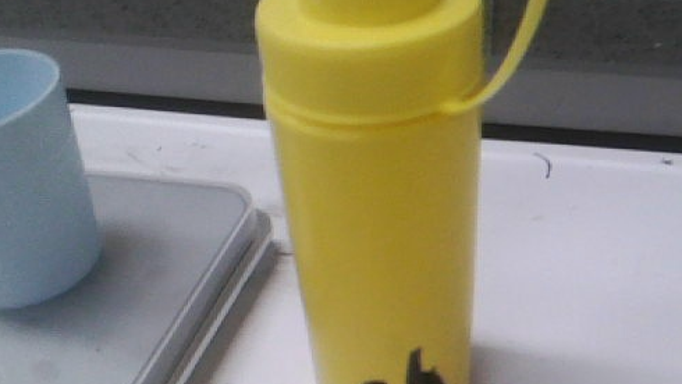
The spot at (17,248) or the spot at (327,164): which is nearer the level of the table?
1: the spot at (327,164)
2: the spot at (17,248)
2: the spot at (17,248)
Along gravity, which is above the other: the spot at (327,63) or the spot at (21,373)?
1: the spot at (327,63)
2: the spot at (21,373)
1: the spot at (327,63)
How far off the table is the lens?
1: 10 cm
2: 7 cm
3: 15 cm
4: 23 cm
4: 23 cm
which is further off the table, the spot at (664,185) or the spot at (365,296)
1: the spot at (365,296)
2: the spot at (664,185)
1: the spot at (365,296)
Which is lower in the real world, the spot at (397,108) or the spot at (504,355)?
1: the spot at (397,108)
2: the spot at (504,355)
2: the spot at (504,355)
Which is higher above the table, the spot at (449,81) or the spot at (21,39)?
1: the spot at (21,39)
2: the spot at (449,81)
2: the spot at (449,81)
